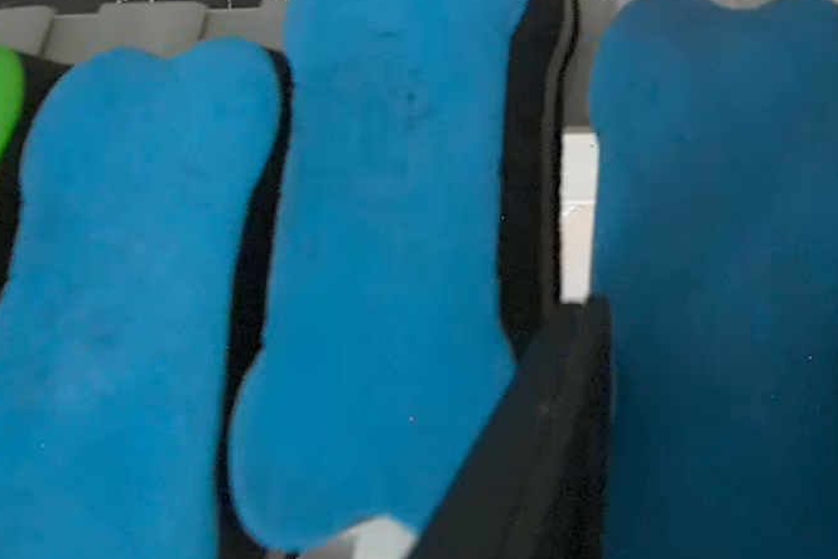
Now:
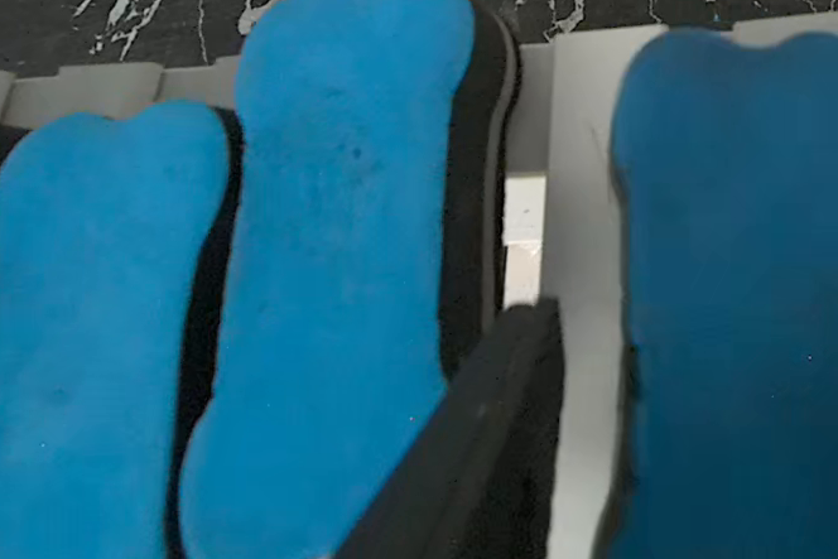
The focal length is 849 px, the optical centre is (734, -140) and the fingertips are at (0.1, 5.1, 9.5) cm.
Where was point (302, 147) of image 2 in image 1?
[353, 90]
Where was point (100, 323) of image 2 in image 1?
[147, 266]
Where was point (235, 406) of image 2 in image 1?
[285, 358]
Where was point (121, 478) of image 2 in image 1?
[170, 428]
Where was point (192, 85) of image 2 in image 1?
[238, 24]
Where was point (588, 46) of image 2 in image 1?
[600, 3]
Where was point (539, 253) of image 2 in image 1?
[591, 217]
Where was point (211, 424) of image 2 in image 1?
[261, 376]
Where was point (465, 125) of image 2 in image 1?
[523, 71]
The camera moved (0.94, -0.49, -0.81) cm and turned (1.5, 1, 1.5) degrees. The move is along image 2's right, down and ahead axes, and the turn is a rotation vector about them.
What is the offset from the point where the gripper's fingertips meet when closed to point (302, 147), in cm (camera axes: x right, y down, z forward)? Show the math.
Same point in image 1: (353, 90)
Lens distortion: small
Corrected for the turn = (353, 90) rotated by (-1.5, -1, -1.5) degrees = (339, 126)
Parallax in x = 339 - 302 = 37 px
Pixels from centre = 339 - 734 = -395 px
Depth = (focal length × move right - pixels from centre × move ahead) / parallax = (849 × 0.94 - (-395) × (-0.81)) / 37 = (798.06 - 319.95) / 37 = 478.11 / 37 = 12.9 cm
Right of the camera ≈ -6.6 cm
Down from the camera ≈ 4.1 cm
From the fingertips = (right, down, depth) - fingertips = (-6.6, 4.1, 12.9) - (0.1, 5.1, 9.5) = (-6.7, -1.0, 3.4) cm
Would closing now pinch that exact spot? no
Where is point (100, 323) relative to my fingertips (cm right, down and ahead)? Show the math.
Same point in image 1: (147, 266)
Lens distortion: small
Corrected for the turn = (147, 266) rotated by (-1.5, -1, -1.5) degrees = (128, 315)
Parallax in x = 128 - 100 = 28 px
Pixels from centre = 128 - 734 = -606 px
Depth = (focal length × move right - pixels from centre × move ahead) / parallax = (849 × 0.94 - (-606) × (-0.81)) / 28 = (798.06 - 490.86) / 28 = 307.2 / 28 = 11.0 cm
Right of the camera ≈ -8.2 cm
Down from the camera ≈ 5.6 cm
From the fingertips = (right, down, depth) - fingertips = (-8.2, 5.6, 11.0) - (0.1, 5.1, 9.5) = (-8.3, 0.5, 1.5) cm
Would closing now pinch that exact spot? no
